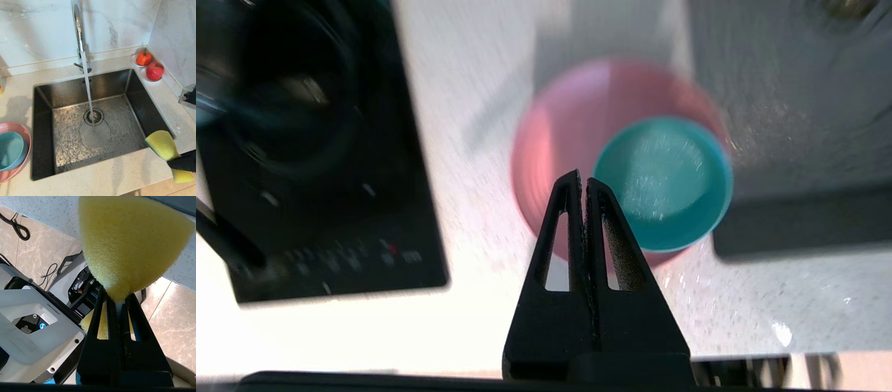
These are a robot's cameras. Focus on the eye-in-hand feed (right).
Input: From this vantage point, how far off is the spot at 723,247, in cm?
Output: 34.0 centimetres
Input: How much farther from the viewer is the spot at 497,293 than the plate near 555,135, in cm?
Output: 5.4 centimetres
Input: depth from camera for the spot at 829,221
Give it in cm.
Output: 32.3 centimetres
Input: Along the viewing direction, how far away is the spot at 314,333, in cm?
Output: 45.0 centimetres
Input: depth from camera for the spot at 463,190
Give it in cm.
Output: 38.0 centimetres
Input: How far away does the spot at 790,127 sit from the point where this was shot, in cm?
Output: 31.3 centimetres
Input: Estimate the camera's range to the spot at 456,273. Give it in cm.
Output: 40.0 centimetres
